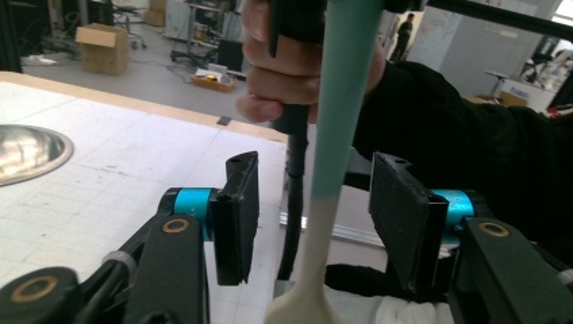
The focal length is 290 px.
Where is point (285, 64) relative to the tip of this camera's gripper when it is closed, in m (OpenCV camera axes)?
(-0.011, -0.058, 0.042)

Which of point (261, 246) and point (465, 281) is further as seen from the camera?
point (261, 246)

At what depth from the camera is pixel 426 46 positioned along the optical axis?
3.306 m

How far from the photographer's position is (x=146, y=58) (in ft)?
11.018

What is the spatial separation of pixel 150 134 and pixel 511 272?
46.3cm

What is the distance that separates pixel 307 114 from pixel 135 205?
212 millimetres

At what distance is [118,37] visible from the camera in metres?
2.511

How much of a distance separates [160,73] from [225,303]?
313.1 centimetres

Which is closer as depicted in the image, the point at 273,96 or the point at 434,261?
the point at 434,261

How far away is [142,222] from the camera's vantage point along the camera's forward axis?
0.917ft

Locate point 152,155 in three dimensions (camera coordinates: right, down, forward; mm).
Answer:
(-178, -6, 389)

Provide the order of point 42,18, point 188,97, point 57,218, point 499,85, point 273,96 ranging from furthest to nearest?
point 499,85 > point 42,18 > point 188,97 > point 57,218 > point 273,96

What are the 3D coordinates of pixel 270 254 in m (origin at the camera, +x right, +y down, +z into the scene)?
(-0.014, 0.090, 0.280)

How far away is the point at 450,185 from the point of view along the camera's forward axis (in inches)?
9.87

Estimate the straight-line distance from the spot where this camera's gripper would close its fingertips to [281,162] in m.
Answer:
0.343

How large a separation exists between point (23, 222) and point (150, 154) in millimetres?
160

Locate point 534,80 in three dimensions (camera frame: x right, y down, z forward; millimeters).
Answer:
(2555, -823, 2978)

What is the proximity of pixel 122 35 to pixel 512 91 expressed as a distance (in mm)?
3885

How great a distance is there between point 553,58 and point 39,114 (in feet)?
13.293

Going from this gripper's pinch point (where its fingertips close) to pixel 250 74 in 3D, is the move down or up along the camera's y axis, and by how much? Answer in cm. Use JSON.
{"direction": "up", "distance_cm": 5.5}

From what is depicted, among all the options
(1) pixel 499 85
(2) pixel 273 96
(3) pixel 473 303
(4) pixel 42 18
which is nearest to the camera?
(3) pixel 473 303

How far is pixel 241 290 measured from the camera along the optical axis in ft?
0.778

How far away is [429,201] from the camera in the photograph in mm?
69

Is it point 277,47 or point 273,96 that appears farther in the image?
point 273,96

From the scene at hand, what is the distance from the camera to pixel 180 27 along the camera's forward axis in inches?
150.93

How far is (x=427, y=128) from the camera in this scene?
240 mm

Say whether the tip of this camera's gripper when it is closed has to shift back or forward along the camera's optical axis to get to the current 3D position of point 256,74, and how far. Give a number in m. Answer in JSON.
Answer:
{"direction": "forward", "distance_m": 0.052}
